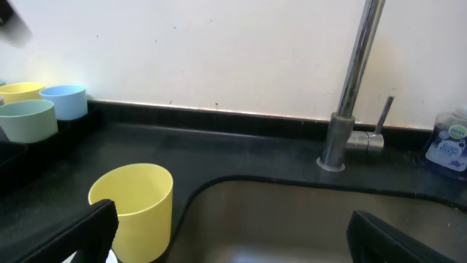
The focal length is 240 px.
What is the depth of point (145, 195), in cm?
26.6
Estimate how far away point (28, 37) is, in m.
0.482
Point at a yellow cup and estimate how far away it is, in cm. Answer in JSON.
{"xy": [136, 185], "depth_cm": 26.1}
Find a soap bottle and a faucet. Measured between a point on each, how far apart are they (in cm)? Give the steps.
Soap bottle: at (445, 149), depth ≈ 40.1 cm
Faucet: at (344, 139), depth ≈ 37.9 cm
Difference across the image ≈ 18.2 cm
Depth difference = 40.1 − 37.9 = 2.2 cm
Straight-line distance = √(difference across the image² + depth difference²) = √(18.2² + 2.2²) = 18.3 cm
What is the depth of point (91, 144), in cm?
44.9
